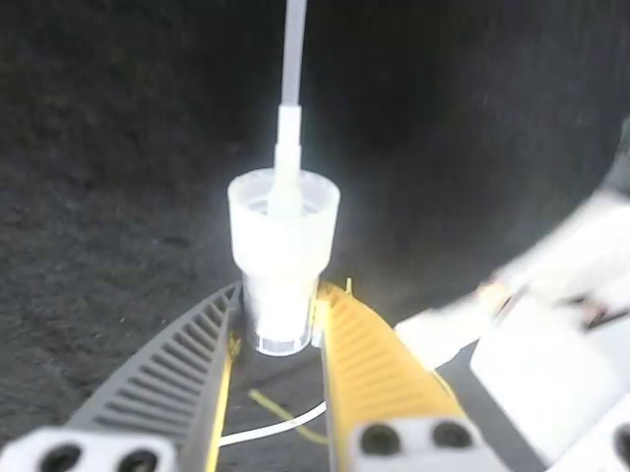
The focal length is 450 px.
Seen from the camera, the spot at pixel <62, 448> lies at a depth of 3 in.
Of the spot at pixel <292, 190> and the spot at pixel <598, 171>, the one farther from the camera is the spot at pixel <598, 171>.
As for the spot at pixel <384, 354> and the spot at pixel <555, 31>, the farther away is the spot at pixel <555, 31>.
